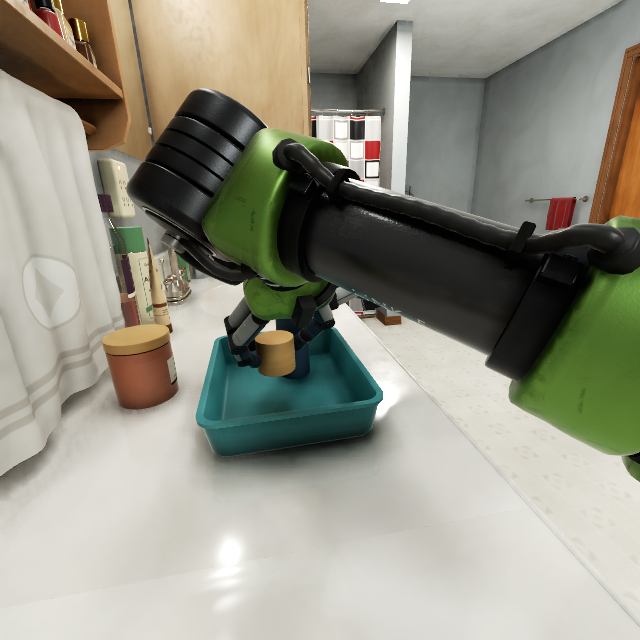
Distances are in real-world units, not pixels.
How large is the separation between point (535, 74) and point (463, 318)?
4.266 meters

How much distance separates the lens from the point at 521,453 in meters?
1.580

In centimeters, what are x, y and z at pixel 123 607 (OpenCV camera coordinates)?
(-12.9, 18.8, 22.1)

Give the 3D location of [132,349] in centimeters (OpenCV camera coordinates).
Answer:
(-23.0, 3.6, 41.5)

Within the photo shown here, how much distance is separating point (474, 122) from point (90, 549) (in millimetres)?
4854

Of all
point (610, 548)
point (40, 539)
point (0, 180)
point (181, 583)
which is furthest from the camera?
point (610, 548)

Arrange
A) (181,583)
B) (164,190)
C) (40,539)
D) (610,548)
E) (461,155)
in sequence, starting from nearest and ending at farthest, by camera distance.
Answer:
(164,190), (181,583), (40,539), (610,548), (461,155)

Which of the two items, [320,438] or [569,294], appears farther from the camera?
[320,438]

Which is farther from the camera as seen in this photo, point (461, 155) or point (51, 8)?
point (461, 155)

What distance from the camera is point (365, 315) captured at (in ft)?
11.819

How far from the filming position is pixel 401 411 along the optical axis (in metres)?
0.421

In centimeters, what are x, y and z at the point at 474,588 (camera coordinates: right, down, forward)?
(10.3, 17.9, 22.6)

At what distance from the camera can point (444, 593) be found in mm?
223

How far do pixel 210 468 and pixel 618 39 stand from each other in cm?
376.2

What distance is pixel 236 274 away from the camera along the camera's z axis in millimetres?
177

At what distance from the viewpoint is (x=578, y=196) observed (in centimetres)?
282.8

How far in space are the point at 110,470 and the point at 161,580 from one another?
146 millimetres

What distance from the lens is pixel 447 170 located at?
4.051 meters

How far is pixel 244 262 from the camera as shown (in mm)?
173

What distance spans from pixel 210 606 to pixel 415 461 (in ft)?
0.688

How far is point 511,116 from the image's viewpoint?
3475 mm

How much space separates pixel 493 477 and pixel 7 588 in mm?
390

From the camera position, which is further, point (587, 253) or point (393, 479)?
point (393, 479)
